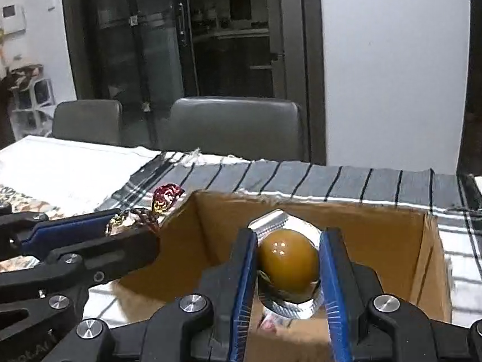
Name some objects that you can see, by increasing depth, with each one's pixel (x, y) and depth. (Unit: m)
- dark gray chair: [246, 128], 0.801 m
- dark gray chair: [97, 121], 0.925 m
- white intercom: [13, 21], 1.739 m

